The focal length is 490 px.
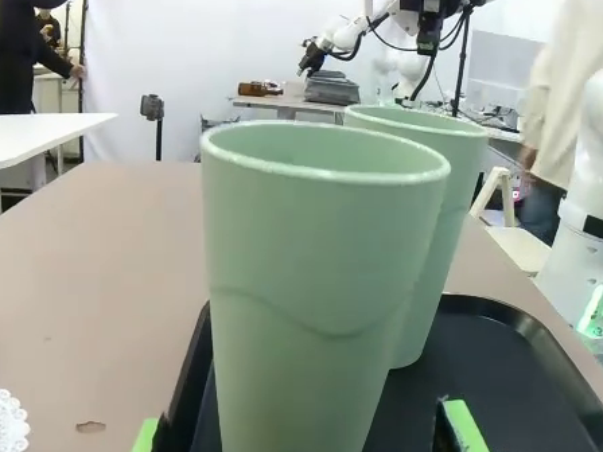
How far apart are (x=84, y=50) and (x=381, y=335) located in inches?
106.41

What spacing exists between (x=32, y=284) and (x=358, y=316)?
1.056 feet

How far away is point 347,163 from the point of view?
209mm

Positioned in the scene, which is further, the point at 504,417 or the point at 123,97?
the point at 123,97

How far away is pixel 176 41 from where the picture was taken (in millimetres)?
2463

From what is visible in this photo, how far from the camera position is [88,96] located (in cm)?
245.7

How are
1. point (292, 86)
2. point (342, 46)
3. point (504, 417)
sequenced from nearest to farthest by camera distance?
point (504, 417)
point (342, 46)
point (292, 86)

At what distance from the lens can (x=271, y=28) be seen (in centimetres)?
250.9

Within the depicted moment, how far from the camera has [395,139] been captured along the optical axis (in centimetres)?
19.6

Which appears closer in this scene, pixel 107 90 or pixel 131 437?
pixel 131 437

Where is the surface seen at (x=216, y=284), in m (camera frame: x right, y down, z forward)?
(-0.029, 0.020, 0.162)

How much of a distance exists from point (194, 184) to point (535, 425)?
517mm

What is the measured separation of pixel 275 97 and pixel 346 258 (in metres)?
1.844

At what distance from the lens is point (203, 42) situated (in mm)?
2489

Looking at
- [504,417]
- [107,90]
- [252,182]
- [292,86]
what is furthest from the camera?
[107,90]

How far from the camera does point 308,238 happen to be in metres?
0.137

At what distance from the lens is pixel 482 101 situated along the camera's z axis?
2.091 meters

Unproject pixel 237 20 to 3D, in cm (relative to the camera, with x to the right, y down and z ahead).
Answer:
(-34.7, -111.2, 247.1)

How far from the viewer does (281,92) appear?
1.974 meters

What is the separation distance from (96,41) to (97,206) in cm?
224.3

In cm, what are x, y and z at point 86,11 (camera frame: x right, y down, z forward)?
(-115.7, -117.3, 229.3)

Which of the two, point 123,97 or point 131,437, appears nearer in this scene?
point 131,437

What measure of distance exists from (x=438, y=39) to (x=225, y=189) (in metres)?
0.549
